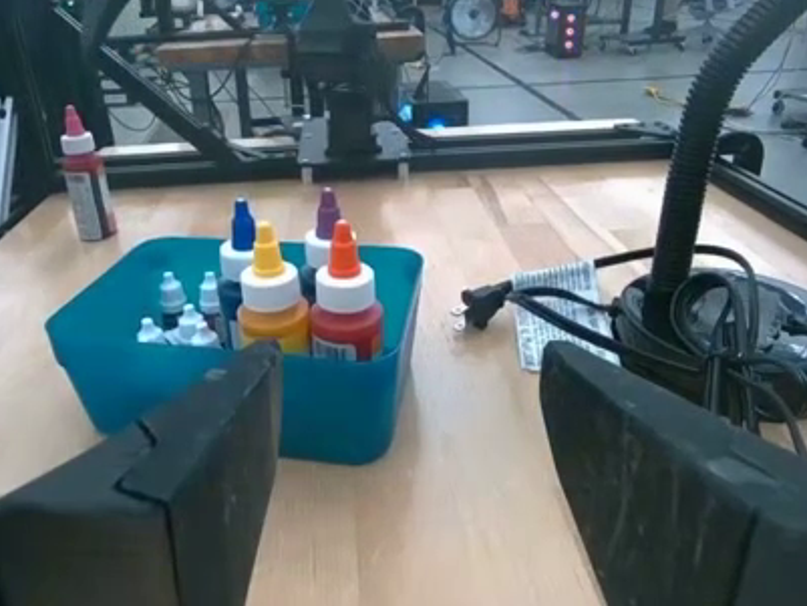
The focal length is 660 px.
is it lined up with the cap @ (270, 278) within 2.9 centimeters or not
(a) No
(b) Yes
(a) No
Based on the wrist camera, what up or down move of the end effector aligns it with the teal tray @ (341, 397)?
(a) 9.9 centimeters up
(b) 9.9 centimeters down
(b) 9.9 centimeters down
Does the red-capped bottle @ (345, 319) lie closer than 40 centimeters to the tips of the claw?
(a) No
(b) Yes
(b) Yes
How far must the end effector move forward until its tips are level with the cap @ (270, 278)?
(a) 18.1 centimeters
(b) 51.7 centimeters
(c) 87.3 centimeters
(d) 30.6 centimeters
(a) 18.1 centimeters
The teal tray: still ahead of the fingertips after they advance 7.4 centimeters in the direction they face?
(a) No
(b) Yes
(b) Yes
